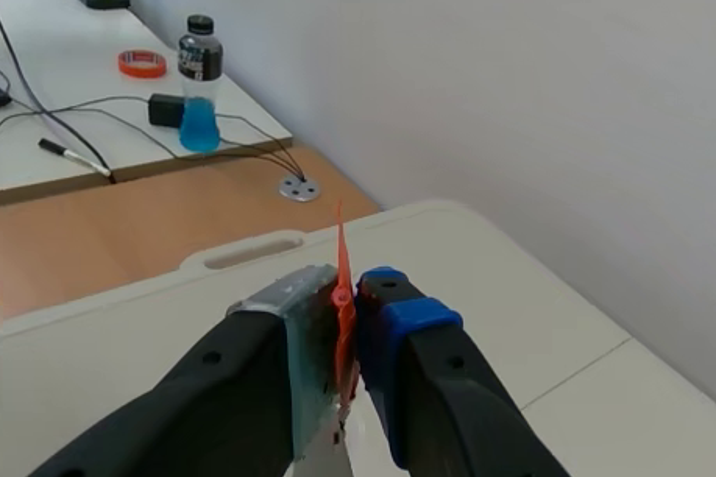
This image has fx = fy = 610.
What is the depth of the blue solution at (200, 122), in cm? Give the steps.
Physical span ≈ 9.1 cm
Edges: (200, 98), (200, 151)
Apparent span = 151 − 98 = 53 px
Distance = focal length × physical span ÷ apparent span = 610 × 9.1 ÷ 53 = 104.7 cm
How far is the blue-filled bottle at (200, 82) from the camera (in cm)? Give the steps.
Physical span ≈ 23.0 cm
Edges: (200, 16), (200, 151)
Apparent span = 151 − 16 = 135 px
Distance = focal length × physical span ÷ apparent span = 610 × 23.0 ÷ 135 = 103.9 cm
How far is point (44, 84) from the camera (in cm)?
112.3
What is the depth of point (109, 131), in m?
1.056
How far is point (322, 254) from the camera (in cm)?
60.7
